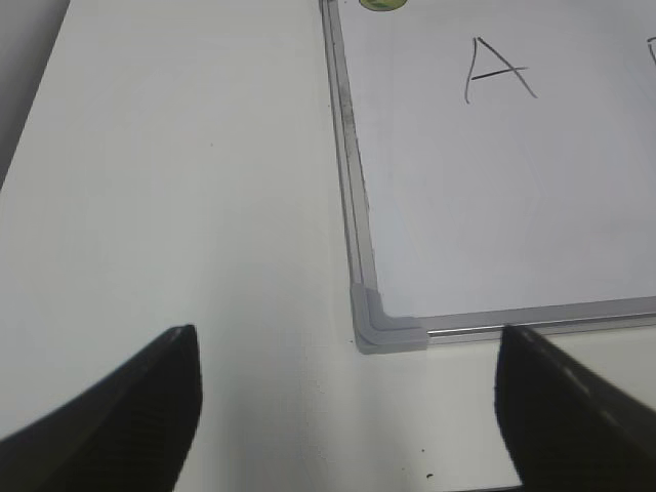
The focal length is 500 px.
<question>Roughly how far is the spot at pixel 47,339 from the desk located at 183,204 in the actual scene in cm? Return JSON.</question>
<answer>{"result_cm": 14.2}</answer>
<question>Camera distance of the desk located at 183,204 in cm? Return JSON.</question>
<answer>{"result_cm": 42.5}</answer>
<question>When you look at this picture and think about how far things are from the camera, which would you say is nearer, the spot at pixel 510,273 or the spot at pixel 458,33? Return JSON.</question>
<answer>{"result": "spot at pixel 510,273"}</answer>
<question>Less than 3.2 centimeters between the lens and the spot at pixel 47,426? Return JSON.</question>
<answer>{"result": false}</answer>
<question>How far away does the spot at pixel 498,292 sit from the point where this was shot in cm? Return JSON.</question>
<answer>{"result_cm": 35.9}</answer>
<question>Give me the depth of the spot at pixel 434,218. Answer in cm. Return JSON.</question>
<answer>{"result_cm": 39.7}</answer>
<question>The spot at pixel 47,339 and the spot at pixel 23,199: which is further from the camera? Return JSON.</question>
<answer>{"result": "spot at pixel 23,199"}</answer>
